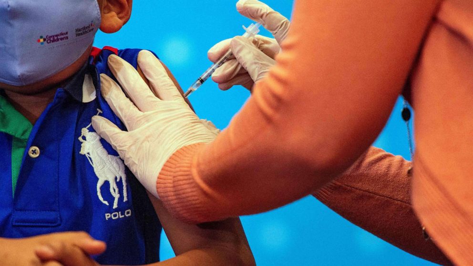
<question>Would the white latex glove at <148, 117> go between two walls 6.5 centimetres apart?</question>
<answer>No</answer>
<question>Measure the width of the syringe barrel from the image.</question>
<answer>Probably around 0.6 centimetres.</answer>
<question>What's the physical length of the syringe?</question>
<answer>Looks like 12.5 centimetres.</answer>
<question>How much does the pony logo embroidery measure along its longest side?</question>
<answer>Best guess, 8.8 centimetres.</answer>
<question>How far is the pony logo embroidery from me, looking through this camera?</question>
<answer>Estimated at 90.2 centimetres.</answer>
